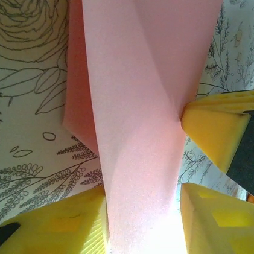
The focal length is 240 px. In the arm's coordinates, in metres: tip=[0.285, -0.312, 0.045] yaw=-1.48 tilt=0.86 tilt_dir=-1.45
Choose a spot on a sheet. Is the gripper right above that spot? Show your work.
Sheet: pixel (146, 85)
Spot straight below the gripper: (103, 168)
Offset right in the image ≈ 0.031 m
Offset up in the image ≈ 0.032 m
Image right, in the arm's axes = (cos(yaw), sin(yaw)) = (cos(-1.48), sin(-1.48)) = (0.091, -0.996)
Image up, in the arm's axes = (-sin(yaw), cos(yaw)) = (0.996, 0.091)
Move = offset right × image right + offset up × image up = 0.031 × (0.091, -0.996) + 0.032 × (0.996, 0.091) = (0.035, -0.028) m
Target = tip + move = (0.285, -0.312) + (0.035, -0.028) = (0.320, -0.340) m
Length of the move = √(0.035² + (-0.028)²) = 0.045 m
Lined up (within 0.02 m)? 0.045 ≥ 0.02, so no
